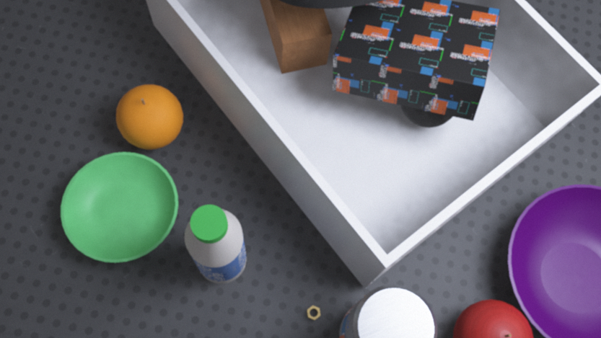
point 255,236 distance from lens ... 644 millimetres
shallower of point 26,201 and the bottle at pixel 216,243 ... the bottle at pixel 216,243
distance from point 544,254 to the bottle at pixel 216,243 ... 370 millimetres
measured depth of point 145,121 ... 617 millimetres
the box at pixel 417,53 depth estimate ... 591 millimetres
